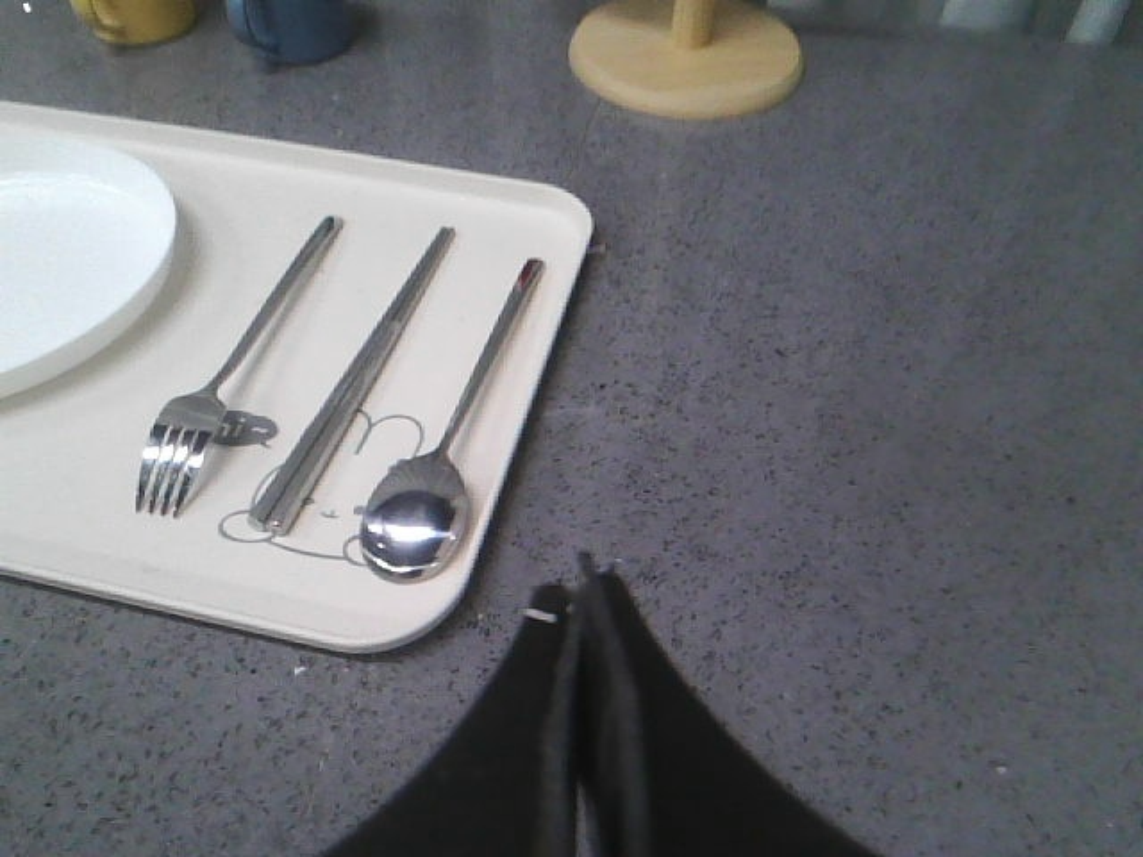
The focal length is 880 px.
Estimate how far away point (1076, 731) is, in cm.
27.8
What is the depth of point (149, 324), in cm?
39.5
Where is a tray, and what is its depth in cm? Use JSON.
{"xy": [252, 197], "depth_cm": 46.1}
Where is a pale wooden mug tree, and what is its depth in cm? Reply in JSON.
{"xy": [684, 58], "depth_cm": 55.8}
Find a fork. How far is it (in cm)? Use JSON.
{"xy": [188, 420], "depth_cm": 34.2}
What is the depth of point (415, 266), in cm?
42.7
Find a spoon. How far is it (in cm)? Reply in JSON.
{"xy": [415, 518], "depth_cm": 31.0}
